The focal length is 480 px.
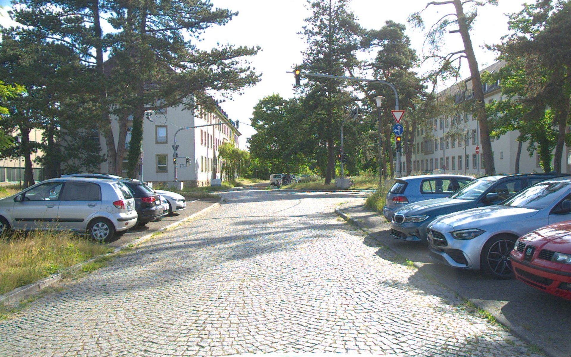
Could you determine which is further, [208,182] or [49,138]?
[208,182]

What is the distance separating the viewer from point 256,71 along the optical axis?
3059cm

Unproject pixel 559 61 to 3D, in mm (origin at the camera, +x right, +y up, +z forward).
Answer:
(7084, 2869, 12628)

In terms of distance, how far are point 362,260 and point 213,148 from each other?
69160mm

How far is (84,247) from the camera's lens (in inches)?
383

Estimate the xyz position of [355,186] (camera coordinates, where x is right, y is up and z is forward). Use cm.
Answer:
(669, -108, 4892)

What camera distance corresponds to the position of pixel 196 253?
9.66 meters

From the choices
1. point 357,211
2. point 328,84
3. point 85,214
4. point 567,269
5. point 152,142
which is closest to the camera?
point 567,269

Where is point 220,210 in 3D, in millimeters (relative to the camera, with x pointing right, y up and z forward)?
(-3372, -1597, 23175)

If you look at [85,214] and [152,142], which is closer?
[85,214]

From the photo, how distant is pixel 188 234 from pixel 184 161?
48.7 metres

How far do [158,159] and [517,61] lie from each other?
52.1m

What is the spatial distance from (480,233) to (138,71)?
2581 centimetres

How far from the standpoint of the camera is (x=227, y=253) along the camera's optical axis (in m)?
9.45

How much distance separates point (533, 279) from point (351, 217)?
10857mm

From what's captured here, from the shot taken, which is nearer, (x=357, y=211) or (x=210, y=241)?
(x=210, y=241)

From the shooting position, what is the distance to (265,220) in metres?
16.5

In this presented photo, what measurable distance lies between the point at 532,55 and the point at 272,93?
191ft

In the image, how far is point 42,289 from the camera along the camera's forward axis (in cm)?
717

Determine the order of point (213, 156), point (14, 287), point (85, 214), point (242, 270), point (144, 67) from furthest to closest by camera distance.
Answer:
point (213, 156) > point (144, 67) > point (85, 214) > point (242, 270) > point (14, 287)

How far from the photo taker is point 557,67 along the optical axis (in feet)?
43.0

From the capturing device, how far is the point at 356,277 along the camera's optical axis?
285 inches

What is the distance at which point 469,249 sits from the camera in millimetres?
7195
